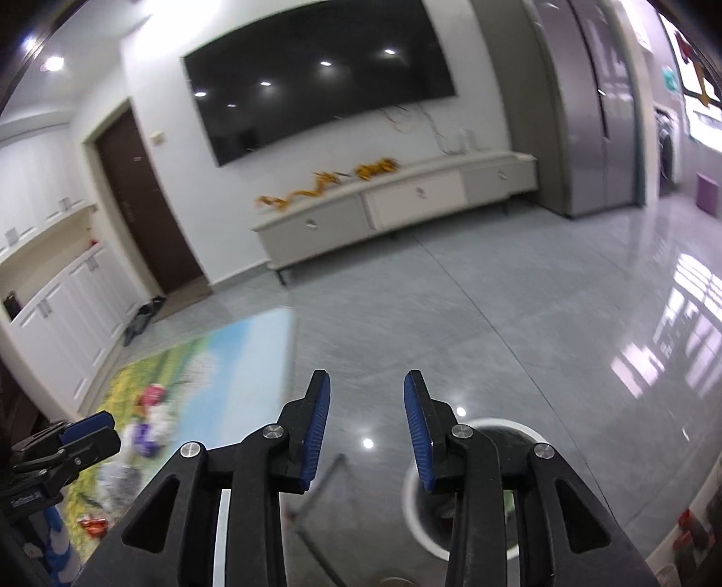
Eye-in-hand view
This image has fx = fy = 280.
Quick one: depth of the point at (517, 205), in inches? No need to be exact. Answer in JSON.
=> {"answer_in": 67}
What is the distance between the point at (262, 320) and the point at (504, 367), measured point to point, in inches? No need to be exact. Answer in JSON.
=> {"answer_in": 27}
Does the point at (262, 320) or the point at (375, 420) sit farther from the camera? Answer in JSON.
=> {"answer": "point at (375, 420)"}
In terms of depth, which comes first from the camera: the point at (205, 442) or the point at (504, 367)? Answer in JSON.
=> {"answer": "point at (205, 442)"}
Judging from the image, how far is the point at (462, 158) from the point at (137, 227), in inches? No need to be exact. Answer in JSON.
=> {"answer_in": 118}
Guess how far the point at (137, 227) is from the lens. Answer in inches. No need to be exact. Answer in JSON.
=> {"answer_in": 81}
Please compute the straight-line distance between the point at (517, 205) and the point at (205, 442). Answer in inches. No need to be exact. Answer in JSON.
=> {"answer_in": 83}
The point at (462, 158): more than 20 inches from the lens or not? Answer in JSON.
=> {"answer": true}
